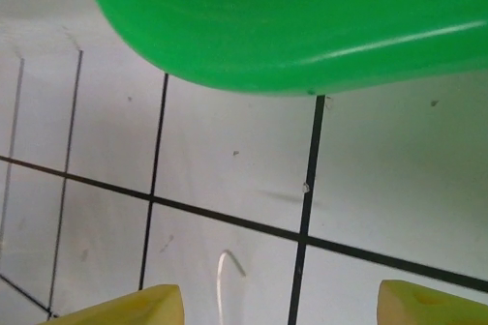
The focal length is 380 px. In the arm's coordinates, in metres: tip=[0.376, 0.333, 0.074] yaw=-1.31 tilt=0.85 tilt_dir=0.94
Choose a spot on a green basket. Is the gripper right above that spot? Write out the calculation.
Green basket: pixel (254, 9)
Going straight down, the gripper lands at: (370, 275)
Offset right in the image ≈ 0.026 m, after correcting for the viewing angle (in raw pixels, the point is left of the landing spot)
Offset up in the image ≈ 0.049 m
Image right, in the arm's axes = (cos(yaw), sin(yaw)) = (cos(-1.31), sin(-1.31)) = (0.258, -0.966)
Image up, in the arm's axes = (-sin(yaw), cos(yaw)) = (0.966, 0.258)
Move = offset right × image right + offset up × image up = 0.026 × (0.258, -0.966) + 0.049 × (0.966, 0.258) = (0.054, -0.012) m
Target = tip + move = (0.376, 0.333) + (0.054, -0.012) = (0.430, 0.321) m
Distance to move = √(0.054² + (-0.012)²) = 0.055 m
Lined up (within 0.02 m)? 0.055 ≥ 0.02, so no
